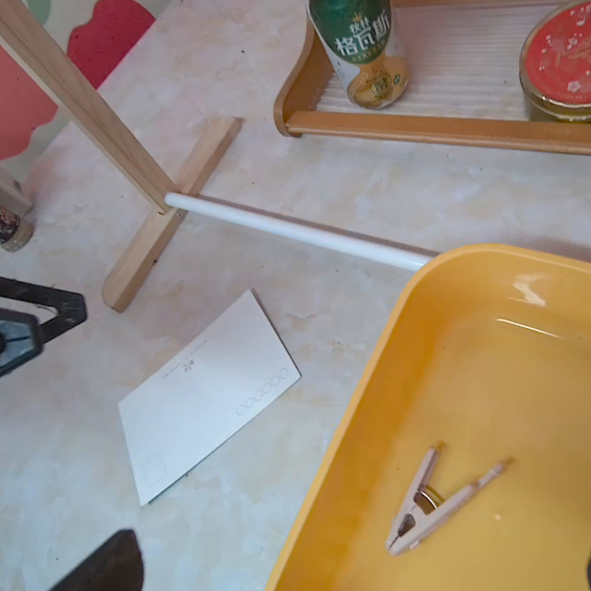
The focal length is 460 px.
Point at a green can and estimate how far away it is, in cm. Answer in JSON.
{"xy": [350, 12], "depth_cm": 35.4}
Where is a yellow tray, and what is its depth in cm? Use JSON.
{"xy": [547, 361], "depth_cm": 28.5}
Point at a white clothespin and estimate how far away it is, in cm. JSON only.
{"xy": [414, 521], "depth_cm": 26.7}
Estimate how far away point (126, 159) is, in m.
0.408
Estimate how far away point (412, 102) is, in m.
0.434
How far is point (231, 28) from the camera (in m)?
0.620
